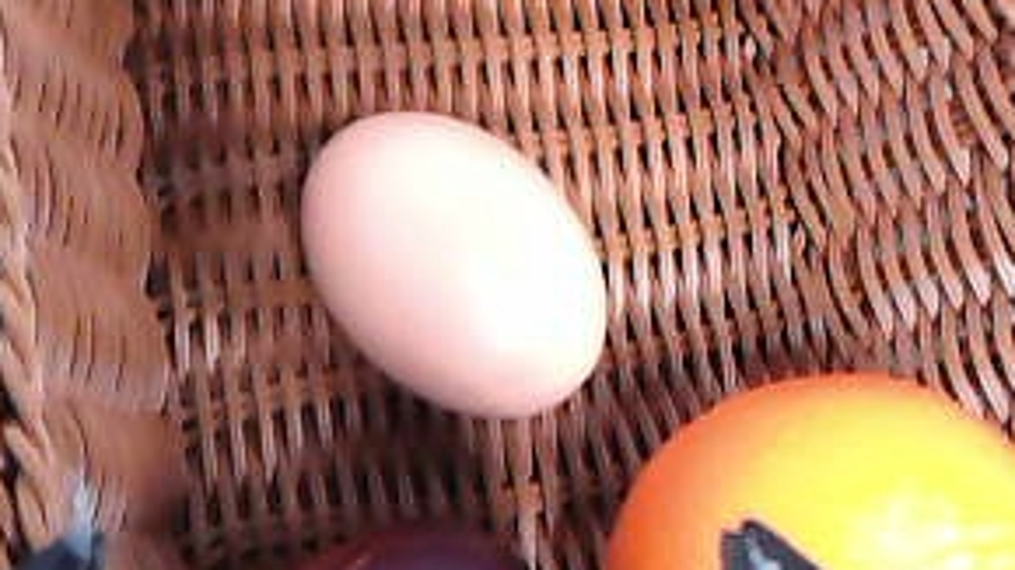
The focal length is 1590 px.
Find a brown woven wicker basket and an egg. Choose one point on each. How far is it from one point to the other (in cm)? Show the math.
Brown woven wicker basket: pixel (841, 159), depth: about 31.4 cm
Egg: pixel (449, 264), depth: about 26.0 cm
Difference across the image: about 8.0 cm
Depth difference = 31.4 - 26.0 = 5.4 cm
Total distance = sqrt(difference across the image^2 + depth difference^2) = sqrt(8.0^2 + 5.4^2) = 9.7 cm
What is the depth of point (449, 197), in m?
0.265
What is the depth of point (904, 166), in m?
0.303
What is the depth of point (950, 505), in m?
0.239
